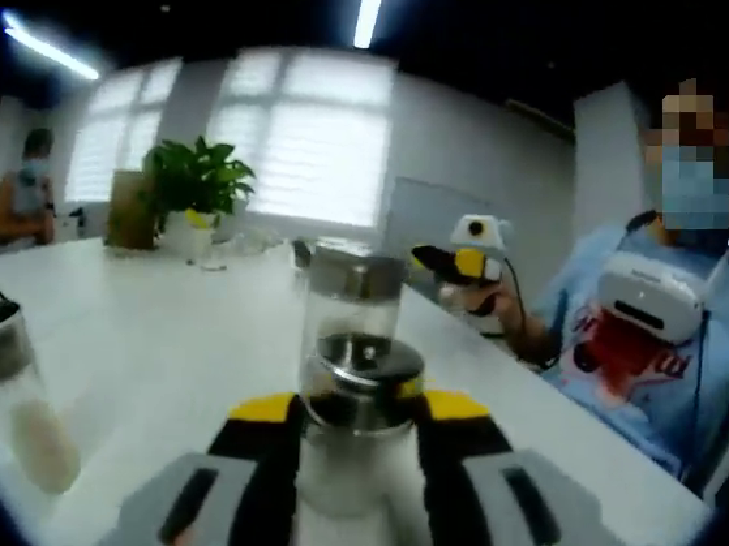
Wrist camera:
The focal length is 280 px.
How much distance lies between the white worktop at (155, 343) and the bottle at (350, 395), point to point? Reply in plain English.
Answer: Looks like 0.24 meters.
How much distance lies between pixel (412, 175) and pixel (483, 202), point to point? Reply in plain English.
Answer: Looks like 0.75 meters.
How much distance lies between pixel (159, 438) and pixel (367, 136), point to point? Reply in plain English.
Answer: Looks like 2.51 meters.
How much distance lies between pixel (522, 269) and pixel (270, 71), point to point? Reply in plain English.
Answer: Looks like 3.30 meters.
Which one is more in the foreground, the white worktop at (155, 343) or pixel (136, 360)? Reply in plain English.
Answer: Pixel (136, 360), I think.
Please tell me the depth of the bottle at (350, 395) as seen from the camera. Reply in plain English.
Answer: About 0.08 meters from the camera.
Camera distance of pixel (159, 438)? Reply in plain English.
Answer: Somewhere near 0.10 meters.
